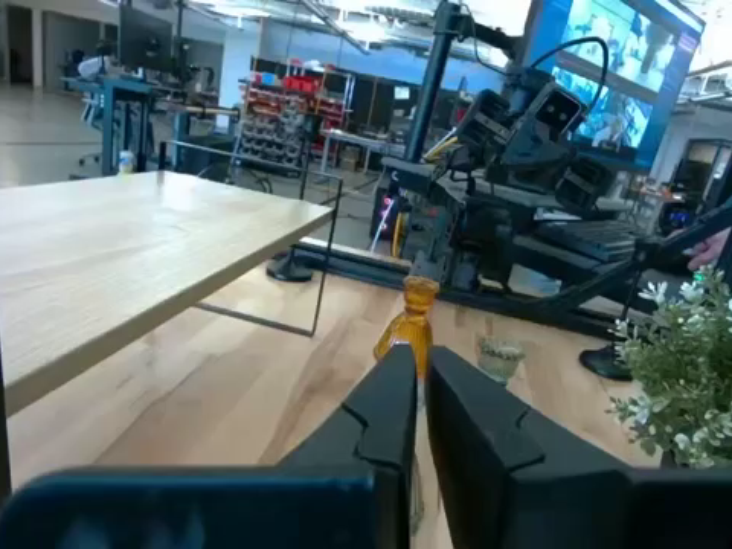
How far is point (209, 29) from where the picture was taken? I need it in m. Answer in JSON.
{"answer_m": 3.423}
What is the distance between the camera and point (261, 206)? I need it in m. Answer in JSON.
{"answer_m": 0.472}
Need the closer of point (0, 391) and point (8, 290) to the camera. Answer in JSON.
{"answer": "point (0, 391)"}
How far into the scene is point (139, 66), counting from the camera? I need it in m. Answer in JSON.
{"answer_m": 3.008}
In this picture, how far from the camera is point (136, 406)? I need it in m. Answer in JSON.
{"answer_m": 0.374}
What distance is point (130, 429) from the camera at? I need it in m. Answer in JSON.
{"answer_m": 0.350}
